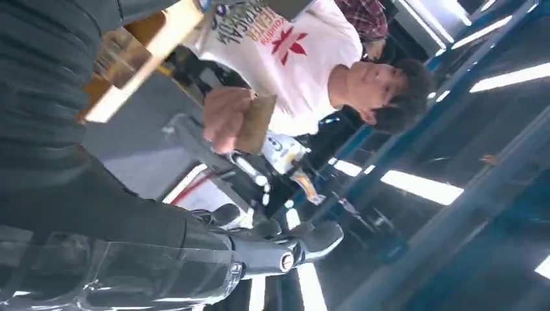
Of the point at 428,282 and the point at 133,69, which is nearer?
the point at 133,69

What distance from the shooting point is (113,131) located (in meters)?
2.542

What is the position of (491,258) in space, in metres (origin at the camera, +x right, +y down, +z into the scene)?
(1.645, 0.766, 2.110)

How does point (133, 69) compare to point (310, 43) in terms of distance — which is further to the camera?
point (310, 43)

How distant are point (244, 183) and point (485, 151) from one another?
467.0 centimetres

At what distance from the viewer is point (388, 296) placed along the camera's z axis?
8.011 feet

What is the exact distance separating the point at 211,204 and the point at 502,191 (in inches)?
217.87

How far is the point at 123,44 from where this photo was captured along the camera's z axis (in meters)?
0.293

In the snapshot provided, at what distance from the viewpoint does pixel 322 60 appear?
3.124 ft

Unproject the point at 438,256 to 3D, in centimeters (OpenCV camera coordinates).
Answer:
(134.8, 81.9, 230.7)

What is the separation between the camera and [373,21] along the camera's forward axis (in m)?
2.237

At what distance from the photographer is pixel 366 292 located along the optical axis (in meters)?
2.495

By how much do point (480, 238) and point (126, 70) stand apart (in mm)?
2550

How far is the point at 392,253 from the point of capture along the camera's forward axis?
7.453 feet

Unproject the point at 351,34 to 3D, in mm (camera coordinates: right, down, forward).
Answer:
(263, -427, 963)

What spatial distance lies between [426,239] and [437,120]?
2.342m

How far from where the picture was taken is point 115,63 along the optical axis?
0.979 ft

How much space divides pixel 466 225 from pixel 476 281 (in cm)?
46.5

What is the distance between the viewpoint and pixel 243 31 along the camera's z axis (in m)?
0.939

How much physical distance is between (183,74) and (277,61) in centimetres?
186.9

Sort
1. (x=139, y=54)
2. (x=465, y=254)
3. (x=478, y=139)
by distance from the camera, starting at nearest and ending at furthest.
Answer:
1. (x=139, y=54)
2. (x=465, y=254)
3. (x=478, y=139)

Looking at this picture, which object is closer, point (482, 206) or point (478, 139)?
point (482, 206)

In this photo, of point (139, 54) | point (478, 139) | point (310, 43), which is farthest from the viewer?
point (478, 139)
